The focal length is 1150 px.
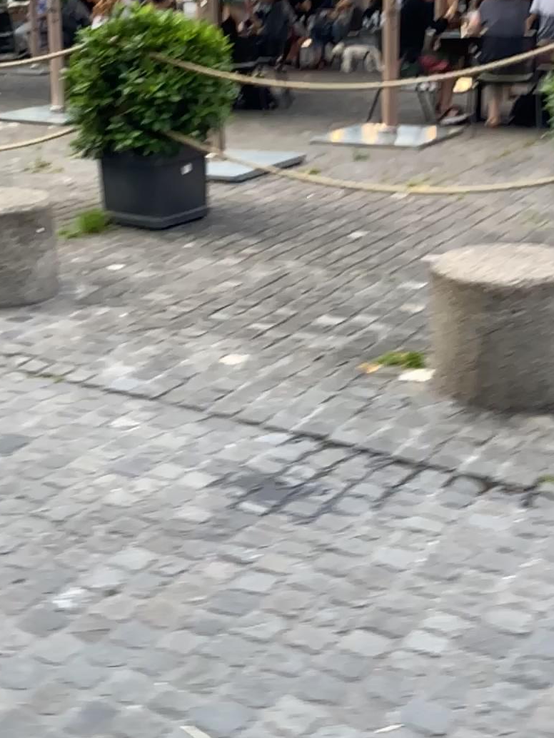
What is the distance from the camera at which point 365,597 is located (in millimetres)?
2523

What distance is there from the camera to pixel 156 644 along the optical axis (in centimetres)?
234

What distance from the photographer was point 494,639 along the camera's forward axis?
2365 mm

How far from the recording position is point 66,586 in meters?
2.56

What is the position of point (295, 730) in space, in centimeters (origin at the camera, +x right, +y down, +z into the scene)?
(3, 63, 209)

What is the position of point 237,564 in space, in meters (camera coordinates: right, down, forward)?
(-0.09, 0.44, 2.66)

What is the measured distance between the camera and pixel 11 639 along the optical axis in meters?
2.36

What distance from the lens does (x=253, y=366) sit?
394 cm

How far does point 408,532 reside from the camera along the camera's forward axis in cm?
281

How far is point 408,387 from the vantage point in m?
3.72

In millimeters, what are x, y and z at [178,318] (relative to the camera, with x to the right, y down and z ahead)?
(-383, -196, 4465)

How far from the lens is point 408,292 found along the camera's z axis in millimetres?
4756
